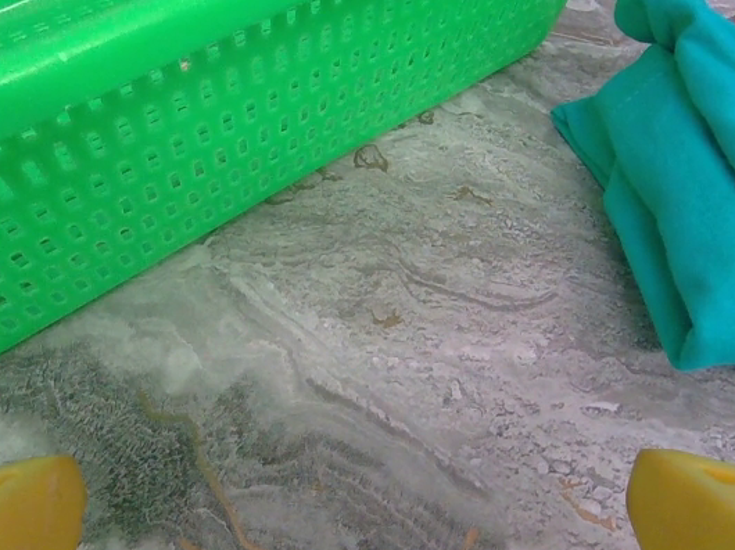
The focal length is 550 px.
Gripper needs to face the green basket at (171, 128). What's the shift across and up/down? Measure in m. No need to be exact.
left 0.04; up 0.05
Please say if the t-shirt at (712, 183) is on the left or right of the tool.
right
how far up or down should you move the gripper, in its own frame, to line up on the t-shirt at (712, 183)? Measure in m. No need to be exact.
up 0.03
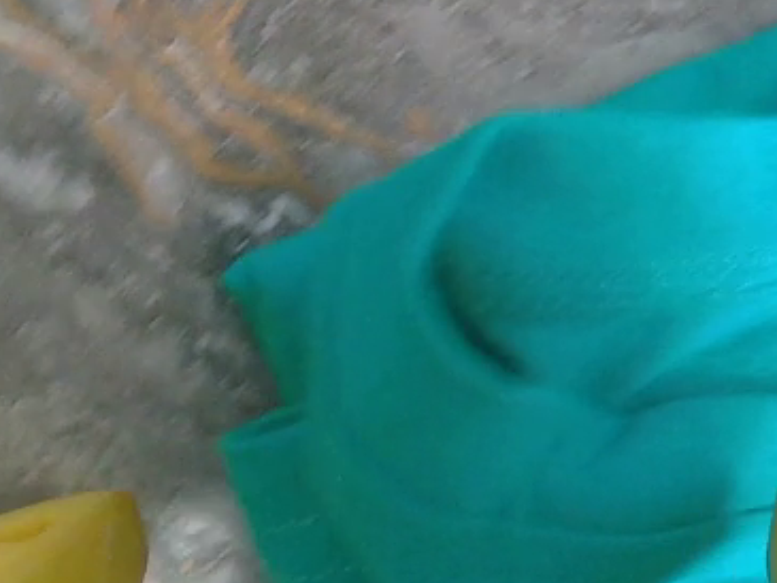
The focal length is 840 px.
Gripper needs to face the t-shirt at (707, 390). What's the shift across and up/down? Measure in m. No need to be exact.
right 0.03; up 0.01
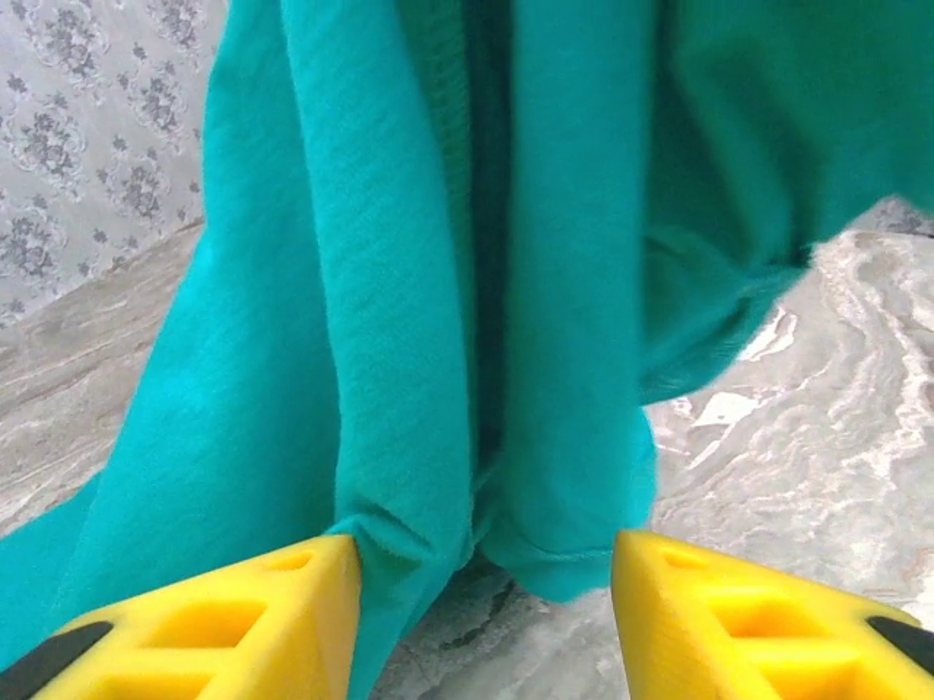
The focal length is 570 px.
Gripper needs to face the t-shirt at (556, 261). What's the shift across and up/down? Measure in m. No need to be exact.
right 0.01; up 0.05
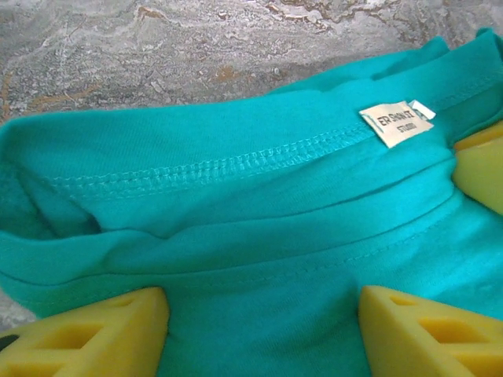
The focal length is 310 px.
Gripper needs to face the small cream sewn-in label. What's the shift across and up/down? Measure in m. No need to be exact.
right 0.05; up 0.05
